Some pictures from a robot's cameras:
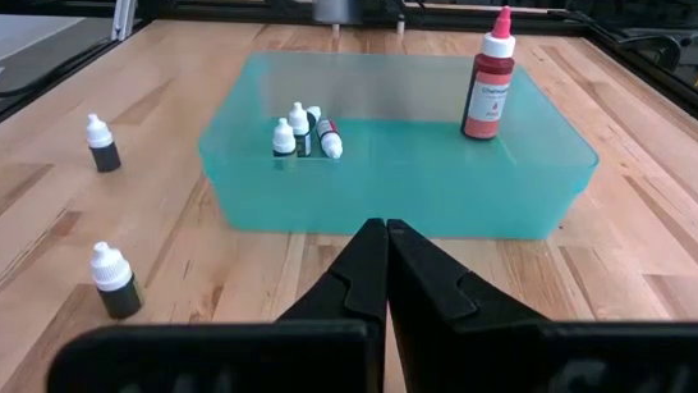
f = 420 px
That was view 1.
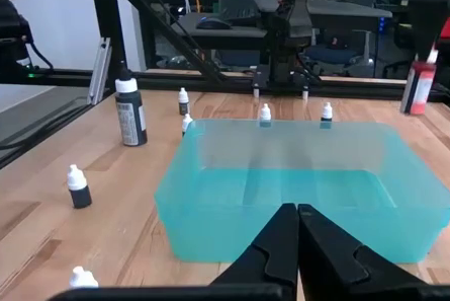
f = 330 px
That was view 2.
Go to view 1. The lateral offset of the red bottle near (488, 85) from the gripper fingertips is 4.5 inches to the right.
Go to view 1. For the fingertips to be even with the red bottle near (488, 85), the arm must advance 10.7 inches.
